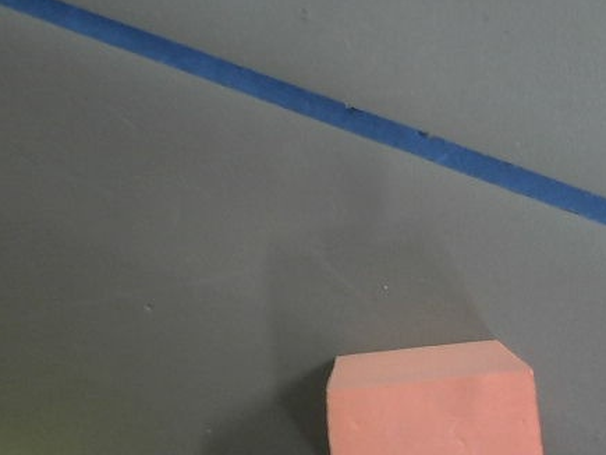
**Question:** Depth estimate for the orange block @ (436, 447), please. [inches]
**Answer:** 7.3 inches

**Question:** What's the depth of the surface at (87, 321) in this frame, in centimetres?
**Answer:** 26.0 centimetres

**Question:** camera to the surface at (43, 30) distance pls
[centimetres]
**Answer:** 26.3 centimetres

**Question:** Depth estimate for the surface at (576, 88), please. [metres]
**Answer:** 0.243 metres

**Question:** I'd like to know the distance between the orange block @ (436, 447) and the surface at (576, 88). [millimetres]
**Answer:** 147 millimetres

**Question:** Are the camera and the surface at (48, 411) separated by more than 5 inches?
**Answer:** Yes

